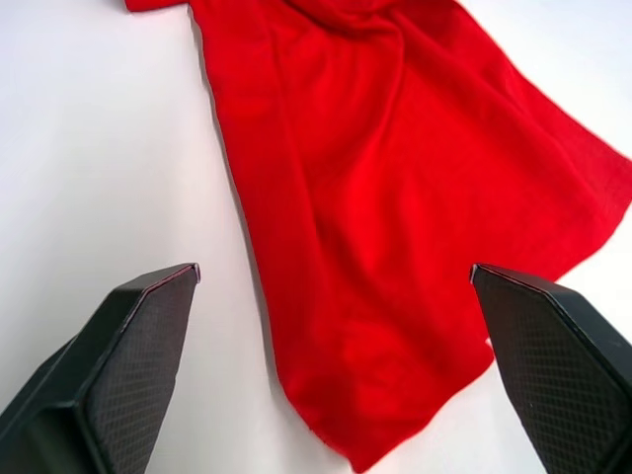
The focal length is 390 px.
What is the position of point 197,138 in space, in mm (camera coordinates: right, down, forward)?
(-60, -48, 196)

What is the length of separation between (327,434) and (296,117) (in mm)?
162

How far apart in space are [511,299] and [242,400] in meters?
0.095

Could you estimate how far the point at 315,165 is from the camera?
8.03 inches

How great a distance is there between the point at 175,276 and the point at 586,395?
79 millimetres

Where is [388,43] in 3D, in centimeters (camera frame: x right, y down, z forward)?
(5.2, -13.6, 27.4)

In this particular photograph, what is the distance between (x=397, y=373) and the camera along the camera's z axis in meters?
0.153

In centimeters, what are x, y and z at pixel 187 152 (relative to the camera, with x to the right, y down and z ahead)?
(-6.3, -4.0, 19.0)

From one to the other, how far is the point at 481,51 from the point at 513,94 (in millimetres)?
41

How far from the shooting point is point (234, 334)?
14.7cm

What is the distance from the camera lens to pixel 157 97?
0.673 feet

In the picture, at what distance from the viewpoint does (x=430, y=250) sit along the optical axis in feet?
0.635

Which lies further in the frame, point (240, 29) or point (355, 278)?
point (240, 29)

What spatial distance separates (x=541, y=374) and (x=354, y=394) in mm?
81

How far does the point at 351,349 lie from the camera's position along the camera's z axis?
6.05 inches

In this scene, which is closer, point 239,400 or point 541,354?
point 541,354

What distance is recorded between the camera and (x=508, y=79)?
277 millimetres

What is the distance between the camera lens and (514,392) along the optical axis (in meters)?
0.081

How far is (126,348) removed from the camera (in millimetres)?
64

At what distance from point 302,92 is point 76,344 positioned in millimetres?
202

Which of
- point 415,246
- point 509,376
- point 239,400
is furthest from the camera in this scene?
point 415,246

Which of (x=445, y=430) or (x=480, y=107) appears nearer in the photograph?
(x=445, y=430)

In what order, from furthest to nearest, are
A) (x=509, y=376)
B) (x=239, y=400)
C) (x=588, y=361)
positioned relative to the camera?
(x=239, y=400) → (x=509, y=376) → (x=588, y=361)
